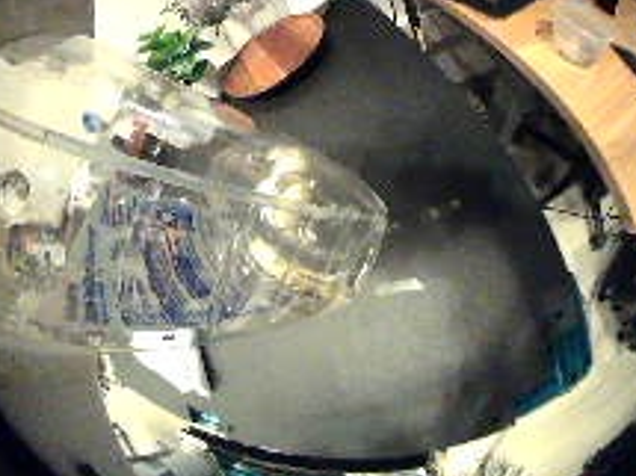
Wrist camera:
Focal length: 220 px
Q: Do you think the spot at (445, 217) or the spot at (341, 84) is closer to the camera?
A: The spot at (445, 217)
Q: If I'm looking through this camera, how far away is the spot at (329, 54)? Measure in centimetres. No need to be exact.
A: 33 centimetres
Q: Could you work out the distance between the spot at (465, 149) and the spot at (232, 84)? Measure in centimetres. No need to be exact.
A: 46 centimetres
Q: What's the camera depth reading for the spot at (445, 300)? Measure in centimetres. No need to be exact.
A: 21 centimetres
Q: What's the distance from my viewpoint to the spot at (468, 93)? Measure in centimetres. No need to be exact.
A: 74 centimetres
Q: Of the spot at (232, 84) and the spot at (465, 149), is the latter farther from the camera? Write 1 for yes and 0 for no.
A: 0
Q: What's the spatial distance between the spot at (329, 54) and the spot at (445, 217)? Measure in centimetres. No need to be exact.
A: 36 centimetres
